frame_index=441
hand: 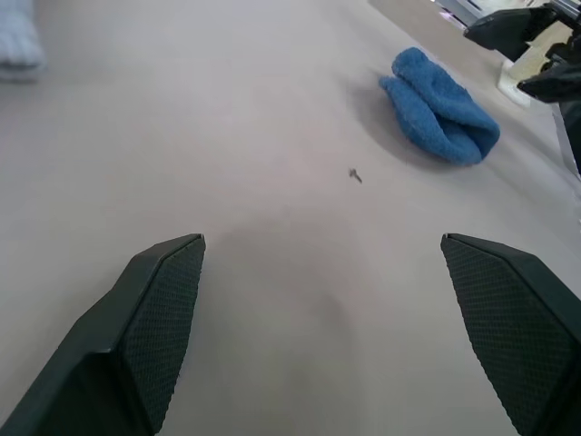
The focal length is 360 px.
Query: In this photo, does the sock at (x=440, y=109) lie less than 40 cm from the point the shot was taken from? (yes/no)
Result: yes
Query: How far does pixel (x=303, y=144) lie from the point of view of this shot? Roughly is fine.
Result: about 17 cm
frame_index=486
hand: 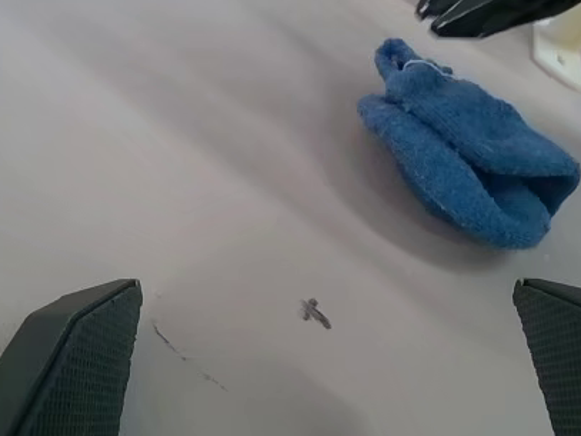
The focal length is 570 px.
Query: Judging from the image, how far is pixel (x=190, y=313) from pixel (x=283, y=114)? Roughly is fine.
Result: about 10 cm
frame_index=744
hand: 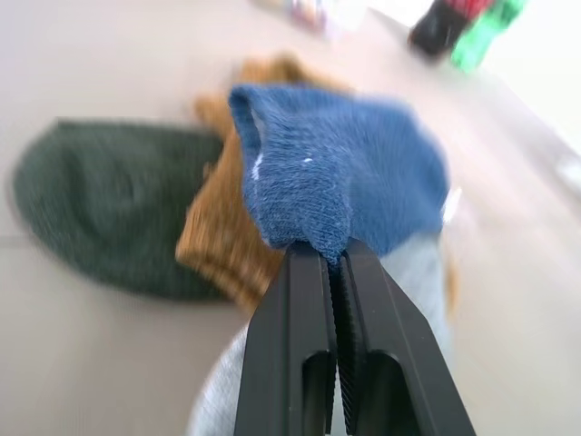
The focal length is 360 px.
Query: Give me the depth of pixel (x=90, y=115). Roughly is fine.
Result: about 17 cm
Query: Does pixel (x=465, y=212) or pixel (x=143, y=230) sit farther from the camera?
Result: pixel (x=465, y=212)
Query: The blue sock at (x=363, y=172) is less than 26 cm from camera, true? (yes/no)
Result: yes
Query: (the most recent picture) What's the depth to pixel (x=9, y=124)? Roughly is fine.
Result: about 14 cm
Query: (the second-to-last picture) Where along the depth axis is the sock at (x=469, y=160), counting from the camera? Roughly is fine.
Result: about 18 cm
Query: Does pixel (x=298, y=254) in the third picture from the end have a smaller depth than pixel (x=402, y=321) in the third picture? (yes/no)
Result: no
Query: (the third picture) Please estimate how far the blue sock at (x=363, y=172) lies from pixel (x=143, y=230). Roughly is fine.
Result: about 8 cm
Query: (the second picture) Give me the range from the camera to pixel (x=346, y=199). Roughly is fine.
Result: about 18 cm
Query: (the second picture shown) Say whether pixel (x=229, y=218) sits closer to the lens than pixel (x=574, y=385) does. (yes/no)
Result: no
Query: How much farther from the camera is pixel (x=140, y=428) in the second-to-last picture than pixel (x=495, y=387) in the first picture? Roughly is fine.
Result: 2 cm
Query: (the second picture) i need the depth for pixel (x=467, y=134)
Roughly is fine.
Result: about 18 cm
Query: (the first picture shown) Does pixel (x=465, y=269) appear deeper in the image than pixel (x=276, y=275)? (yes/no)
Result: no
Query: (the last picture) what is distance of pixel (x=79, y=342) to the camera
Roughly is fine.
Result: about 10 cm
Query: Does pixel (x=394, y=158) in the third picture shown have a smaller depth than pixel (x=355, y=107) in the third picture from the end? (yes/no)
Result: yes
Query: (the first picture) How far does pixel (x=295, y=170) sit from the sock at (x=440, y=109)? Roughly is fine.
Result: about 11 cm
